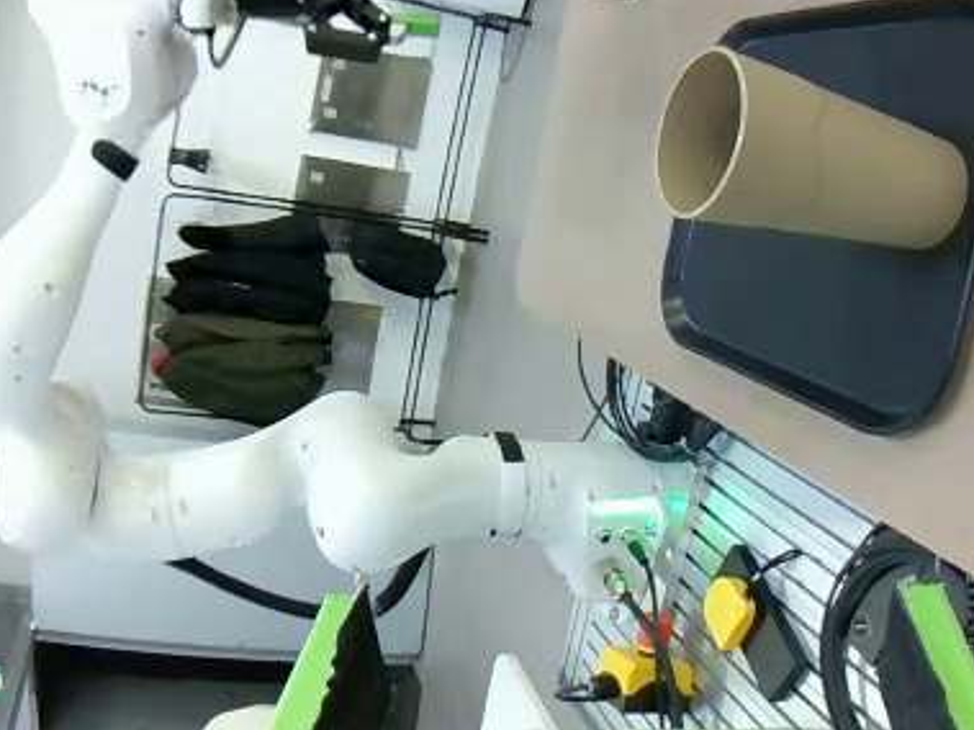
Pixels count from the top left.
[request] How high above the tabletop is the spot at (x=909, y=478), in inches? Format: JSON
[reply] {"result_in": 0.0}
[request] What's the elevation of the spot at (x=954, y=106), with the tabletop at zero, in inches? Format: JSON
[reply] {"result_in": 0.0}
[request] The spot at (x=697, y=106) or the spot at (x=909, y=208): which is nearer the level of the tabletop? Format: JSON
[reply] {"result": "spot at (x=909, y=208)"}
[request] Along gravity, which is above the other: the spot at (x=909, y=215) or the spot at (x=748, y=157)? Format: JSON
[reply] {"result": "spot at (x=748, y=157)"}
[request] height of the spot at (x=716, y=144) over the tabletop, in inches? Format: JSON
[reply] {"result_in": 5.1}
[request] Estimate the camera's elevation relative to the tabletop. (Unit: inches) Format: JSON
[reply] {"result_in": 15.0}
